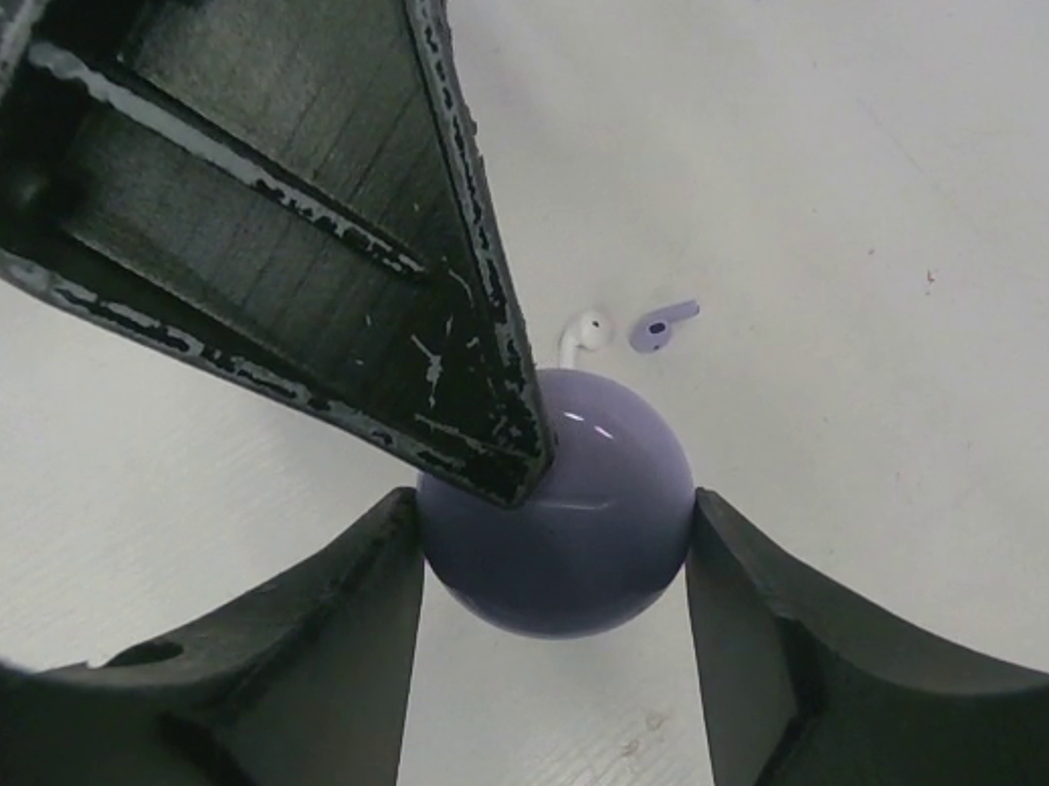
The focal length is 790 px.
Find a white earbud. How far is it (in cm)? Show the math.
Pixel: (591, 330)
Edge pixels: (561, 350), (608, 318)
Span in the image = √((608 - 561)² + (350 - 318)²) = 57 px
True span ≈ 2.2 cm
Depth = focal length × true span / span in the image = 790 × 2.2 / 57 = 30.5 cm
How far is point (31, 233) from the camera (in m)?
0.088
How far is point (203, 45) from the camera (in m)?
0.092
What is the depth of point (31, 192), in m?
0.089
